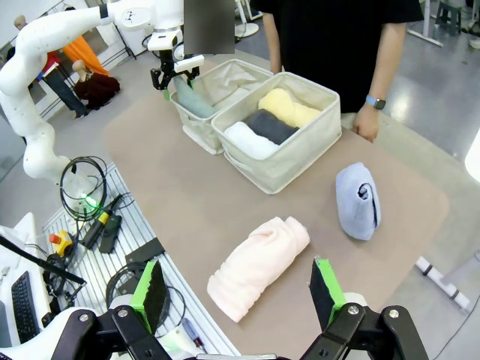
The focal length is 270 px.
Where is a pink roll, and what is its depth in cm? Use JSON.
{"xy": [259, 260], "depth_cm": 50.5}
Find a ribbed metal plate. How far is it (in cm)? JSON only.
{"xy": [95, 266], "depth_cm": 86.5}
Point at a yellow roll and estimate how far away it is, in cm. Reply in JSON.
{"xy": [277, 101], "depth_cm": 72.1}
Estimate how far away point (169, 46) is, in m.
0.596
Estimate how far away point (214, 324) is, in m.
0.658
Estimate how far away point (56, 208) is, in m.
2.226
